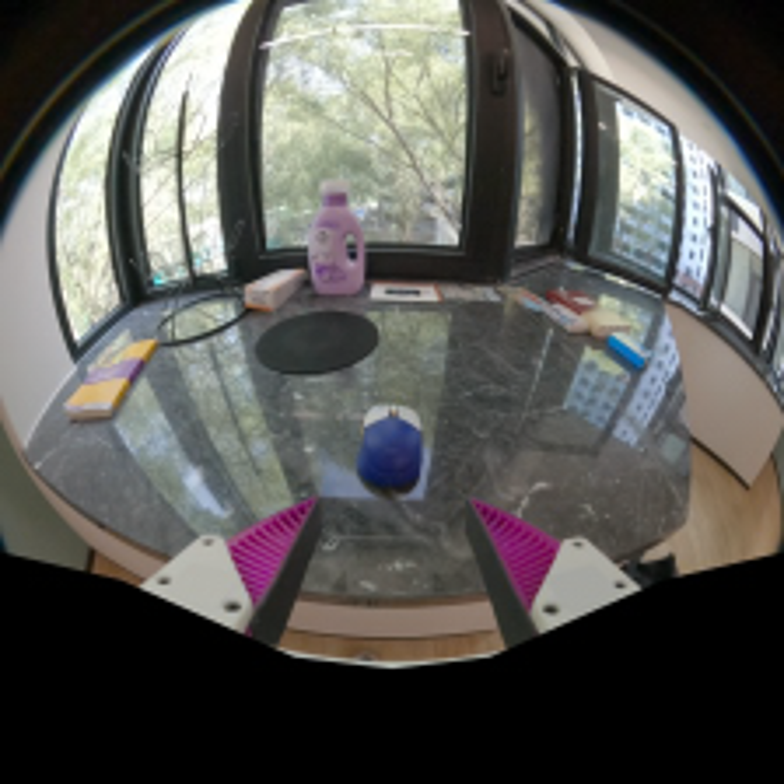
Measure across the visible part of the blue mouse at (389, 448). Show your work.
Real span ≈ 5.7 cm
Endpoints: (362, 448), (421, 448)
Apparent span = 421 - 362 = 59 px
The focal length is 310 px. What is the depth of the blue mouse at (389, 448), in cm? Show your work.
Distance from the camera = focal length × real span / apparent span = 310 × 5.7 / 59 = 29.9 cm
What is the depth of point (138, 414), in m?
0.349
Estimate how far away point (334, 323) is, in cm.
55.6
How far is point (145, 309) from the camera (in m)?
0.708
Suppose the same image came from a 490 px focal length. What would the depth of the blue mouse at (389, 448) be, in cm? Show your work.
Distance from the camera = focal length × real span / apparent span = 490 × 5.7 / 59 = 47.3 cm
